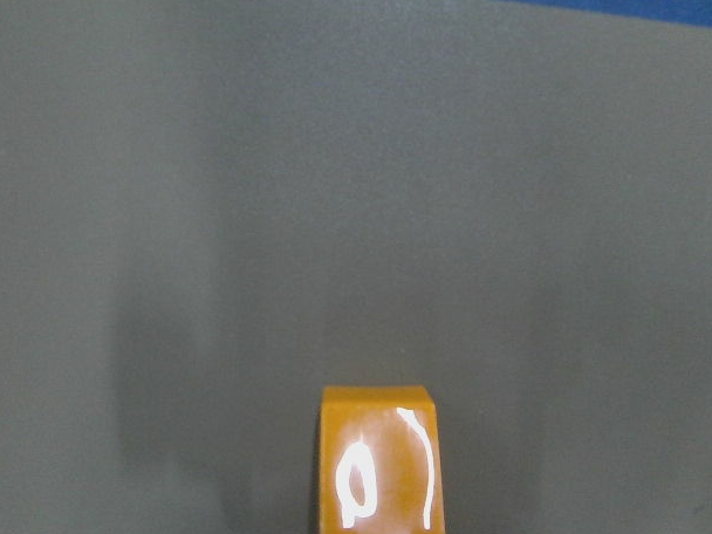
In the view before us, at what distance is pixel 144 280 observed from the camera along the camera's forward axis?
163mm

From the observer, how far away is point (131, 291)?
0.163 m

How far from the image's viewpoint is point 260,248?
164 mm

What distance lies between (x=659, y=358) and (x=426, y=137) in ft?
0.326

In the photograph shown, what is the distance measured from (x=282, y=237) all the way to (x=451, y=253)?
5.2 cm

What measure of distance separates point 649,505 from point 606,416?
3.2 cm

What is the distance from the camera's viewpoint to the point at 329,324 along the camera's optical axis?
0.165 m

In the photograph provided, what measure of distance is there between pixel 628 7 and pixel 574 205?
6.2 cm

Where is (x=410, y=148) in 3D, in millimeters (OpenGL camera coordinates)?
(16, 36, -164)

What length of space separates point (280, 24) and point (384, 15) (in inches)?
1.23

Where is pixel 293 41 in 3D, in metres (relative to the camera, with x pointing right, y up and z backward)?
(-0.019, 0.068, -0.162)

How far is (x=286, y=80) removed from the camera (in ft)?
0.532

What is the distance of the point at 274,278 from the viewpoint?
164 mm

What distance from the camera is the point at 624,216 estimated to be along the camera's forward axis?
16.7 centimetres

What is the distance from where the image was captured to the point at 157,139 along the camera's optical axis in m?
0.161

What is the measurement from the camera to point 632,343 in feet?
0.552

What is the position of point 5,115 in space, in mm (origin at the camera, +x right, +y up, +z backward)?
(-105, 45, -160)

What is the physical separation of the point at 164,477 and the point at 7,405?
52mm
